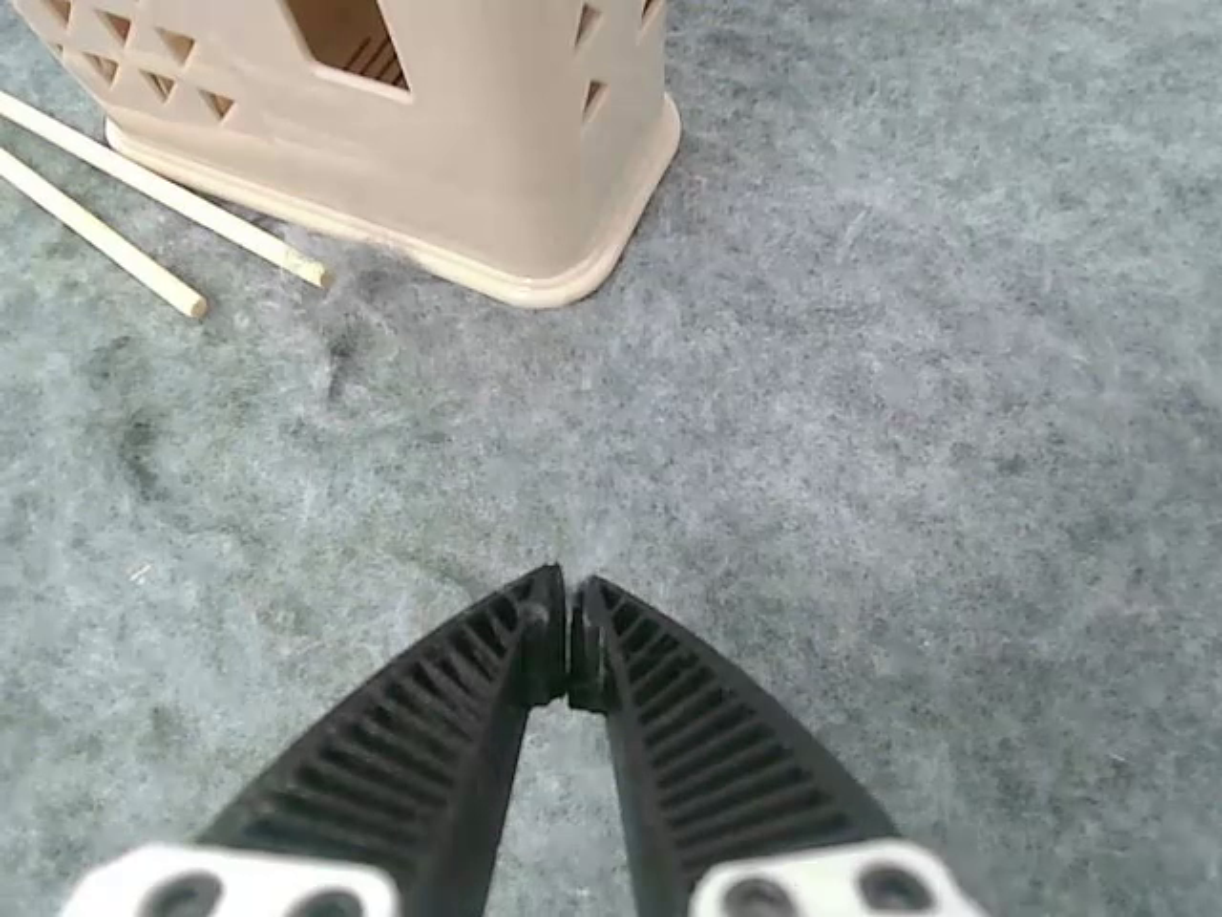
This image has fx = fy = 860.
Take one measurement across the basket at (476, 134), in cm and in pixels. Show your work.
Physical size ≈ 13.8 cm
Opposite edges: (123, 153), (674, 153)
Size in pixels = 674 - 123 = 551 px
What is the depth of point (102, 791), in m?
0.160
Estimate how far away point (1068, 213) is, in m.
0.204
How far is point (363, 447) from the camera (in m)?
0.187
